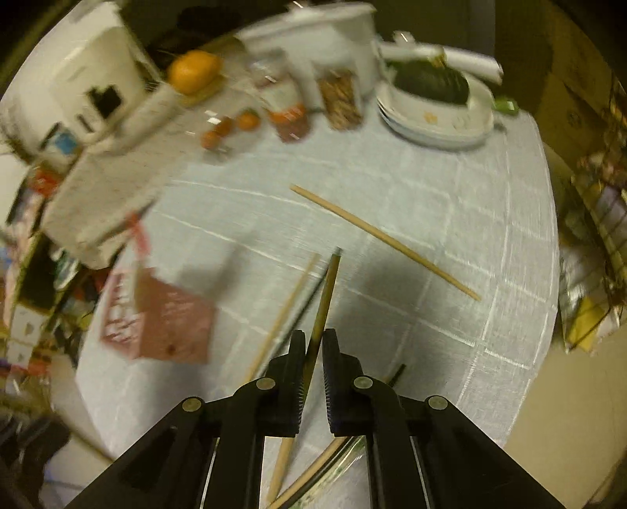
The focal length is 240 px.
<question>Camera-to-spot at pixel (275, 263) range?
(1) 25 cm (2) 12 cm</question>
<answer>1</answer>
<question>How much is the distance from the spot at pixel (184, 289) to the spot at pixel (162, 162)?
(1) 45 cm (2) 90 cm</question>
<answer>1</answer>
<question>Check whether the distance from the camera to the spot at pixel (512, 225) exceeds 10 cm.
(1) Yes (2) No</question>
<answer>1</answer>
<question>Next, the distance between the spot at pixel (286, 92) and the spot at pixel (430, 379).
(1) 76 cm (2) 17 cm (3) 36 cm (4) 160 cm</question>
<answer>3</answer>
<question>Depth of the spot at pixel (286, 334) from the viewer?
(1) 15 cm (2) 22 cm</question>
<answer>2</answer>
